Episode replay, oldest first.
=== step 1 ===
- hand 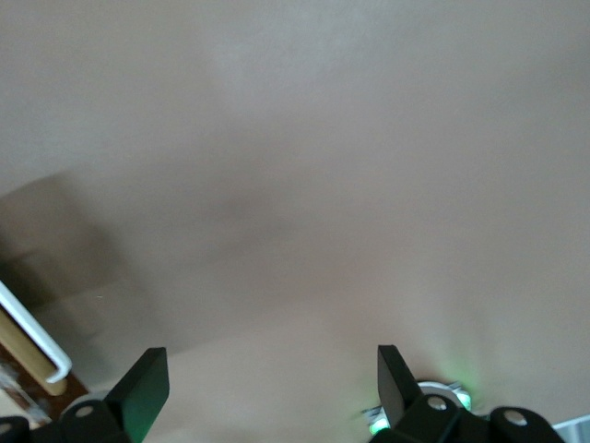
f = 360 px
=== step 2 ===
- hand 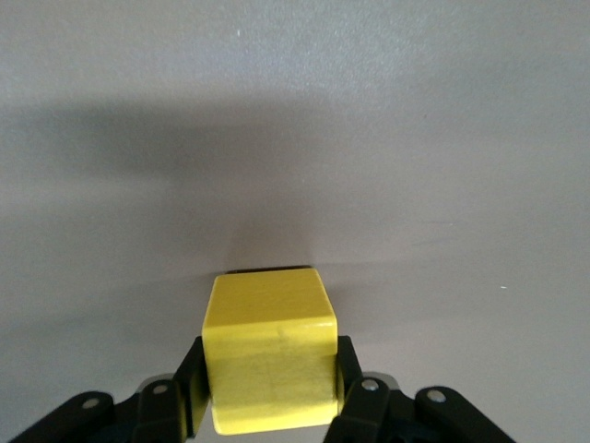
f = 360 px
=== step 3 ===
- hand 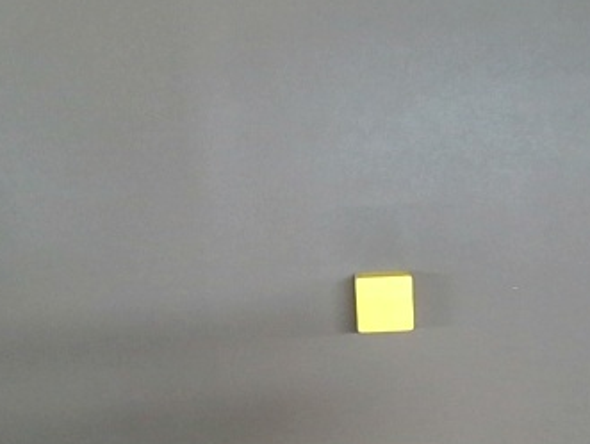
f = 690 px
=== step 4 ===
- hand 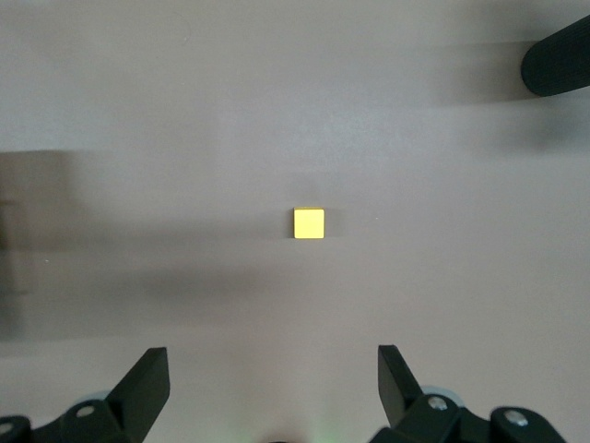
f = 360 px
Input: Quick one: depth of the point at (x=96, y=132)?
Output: 634 mm.
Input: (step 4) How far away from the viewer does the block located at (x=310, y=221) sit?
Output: 618 mm.
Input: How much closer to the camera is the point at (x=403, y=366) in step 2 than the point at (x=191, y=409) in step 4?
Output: 497 mm.
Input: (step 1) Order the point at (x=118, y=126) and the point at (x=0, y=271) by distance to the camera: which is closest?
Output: The point at (x=118, y=126).
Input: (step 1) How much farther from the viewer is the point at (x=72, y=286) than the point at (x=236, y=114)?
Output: 92 mm.
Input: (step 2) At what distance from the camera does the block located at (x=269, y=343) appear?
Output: 120 mm.
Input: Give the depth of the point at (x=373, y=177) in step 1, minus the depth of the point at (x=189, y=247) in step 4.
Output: -135 mm.
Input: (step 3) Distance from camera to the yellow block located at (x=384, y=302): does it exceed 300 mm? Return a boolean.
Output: True
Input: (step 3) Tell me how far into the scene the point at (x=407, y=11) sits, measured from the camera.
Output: 648 mm.
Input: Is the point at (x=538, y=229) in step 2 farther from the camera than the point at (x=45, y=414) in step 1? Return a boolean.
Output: False
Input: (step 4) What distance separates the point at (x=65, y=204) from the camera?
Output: 652 mm.
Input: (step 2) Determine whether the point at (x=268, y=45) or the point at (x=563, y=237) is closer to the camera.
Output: The point at (x=268, y=45).
